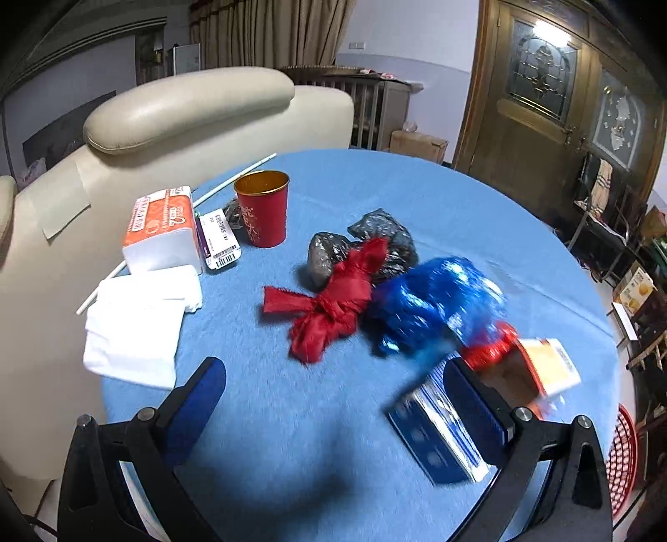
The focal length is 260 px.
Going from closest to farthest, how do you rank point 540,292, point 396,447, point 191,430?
point 191,430 → point 396,447 → point 540,292

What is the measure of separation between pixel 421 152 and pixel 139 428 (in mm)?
2394

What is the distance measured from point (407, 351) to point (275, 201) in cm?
21.8

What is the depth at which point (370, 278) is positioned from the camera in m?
0.238

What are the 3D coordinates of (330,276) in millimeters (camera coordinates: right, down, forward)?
(0, -9, 252)

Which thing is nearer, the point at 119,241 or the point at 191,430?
the point at 191,430

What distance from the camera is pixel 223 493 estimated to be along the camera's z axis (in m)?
0.127

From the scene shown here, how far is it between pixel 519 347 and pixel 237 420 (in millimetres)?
217

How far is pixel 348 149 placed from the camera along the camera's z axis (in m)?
0.627

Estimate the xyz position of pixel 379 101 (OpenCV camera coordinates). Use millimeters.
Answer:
(388, -1479, 1634)

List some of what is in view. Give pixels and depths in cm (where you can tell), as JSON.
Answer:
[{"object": "orange-and-white carton", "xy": [546, 367]}, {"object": "orange tissue pack", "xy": [160, 227], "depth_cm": 24.4}, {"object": "blue plastic bag", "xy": [433, 300], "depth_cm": 19.9}, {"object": "barcoded card", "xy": [219, 239], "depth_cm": 30.0}, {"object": "blue box", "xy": [438, 434], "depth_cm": 13.9}, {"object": "red cloth", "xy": [333, 304], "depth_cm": 22.3}]

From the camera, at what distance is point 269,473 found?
0.471 feet

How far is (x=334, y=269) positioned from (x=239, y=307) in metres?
0.103

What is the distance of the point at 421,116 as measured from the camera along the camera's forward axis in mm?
2068

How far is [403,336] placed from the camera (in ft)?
0.701

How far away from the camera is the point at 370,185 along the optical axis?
46.1 cm

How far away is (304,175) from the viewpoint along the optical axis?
480 mm

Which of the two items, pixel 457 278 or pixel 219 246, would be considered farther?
pixel 219 246
